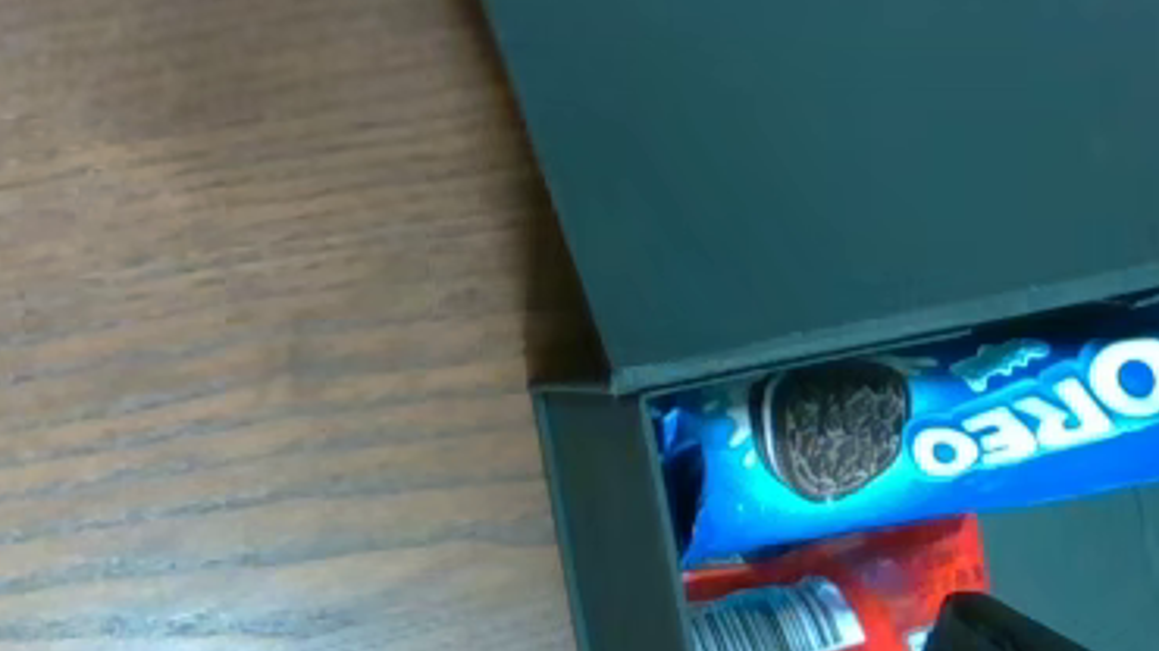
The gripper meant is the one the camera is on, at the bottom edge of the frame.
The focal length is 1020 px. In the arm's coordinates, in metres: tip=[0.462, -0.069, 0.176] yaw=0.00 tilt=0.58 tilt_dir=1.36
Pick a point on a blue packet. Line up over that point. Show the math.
Blue packet: pixel (1097, 402)
Going straight down, the gripper lands at: (334, 483)
Gap right in the image: about 0.193 m
Gap up in the image: about 0.023 m
Image right, in the arm's axes = (cos(yaw), sin(yaw)) = (cos(0.00), sin(0.00)) = (1.000, 0.000)
Image up, in the arm's axes = (-sin(yaw), cos(yaw)) = (0.000, 1.000)
Move = gap right * image right + gap up * image up = 0.193 * (1.000, 0.000) + 0.023 * (0.000, 1.000) = (0.193, 0.023) m
Target = tip + move = (0.462, -0.069) + (0.193, 0.023) = (0.655, -0.046) m
Distance to move = sqrt(0.193^2 + 0.023^2) = 0.194 m
Lined up to begin with (within 0.02 m)? 0.194 >= 0.02, so no
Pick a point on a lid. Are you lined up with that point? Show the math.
Lid: pixel (916, 98)
Going straight down, the gripper lands at: (334, 483)
Gap right in the image: about 0.135 m
Gap up in the image: about 0.096 m
Image right, in the arm's axes = (cos(yaw), sin(yaw)) = (cos(0.00), sin(0.00)) = (1.000, 0.000)
Image up, in the arm's axes = (-sin(yaw), cos(yaw)) = (0.000, 1.000)
Move = gap right * image right + gap up * image up = 0.135 * (1.000, 0.000) + 0.096 * (0.000, 1.000) = (0.135, 0.096) m
Target = tip + move = (0.462, -0.069) + (0.135, 0.096) = (0.597, 0.027) m
Distance to move = sqrt(0.135^2 + 0.096^2) = 0.166 m
Lined up (within 0.02 m)? 0.166 >= 0.02, so no
